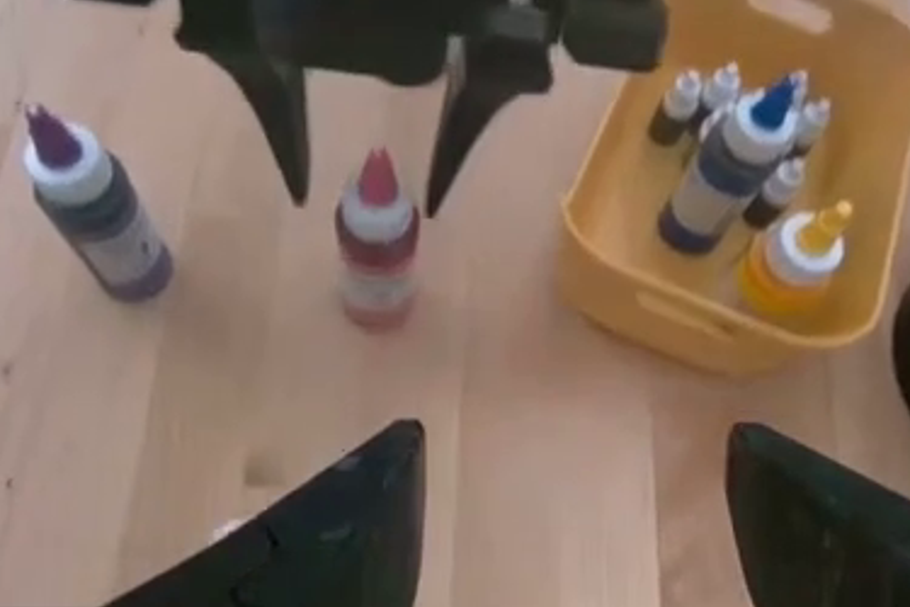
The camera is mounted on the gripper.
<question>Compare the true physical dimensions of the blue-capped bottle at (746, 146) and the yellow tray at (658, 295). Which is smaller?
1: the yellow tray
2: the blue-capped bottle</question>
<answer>2</answer>
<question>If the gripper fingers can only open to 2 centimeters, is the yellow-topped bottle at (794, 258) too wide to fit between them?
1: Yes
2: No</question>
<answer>1</answer>
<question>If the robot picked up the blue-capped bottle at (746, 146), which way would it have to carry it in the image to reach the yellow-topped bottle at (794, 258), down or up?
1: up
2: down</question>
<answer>2</answer>
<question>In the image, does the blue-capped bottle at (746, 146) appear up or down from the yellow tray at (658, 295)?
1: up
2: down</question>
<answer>1</answer>
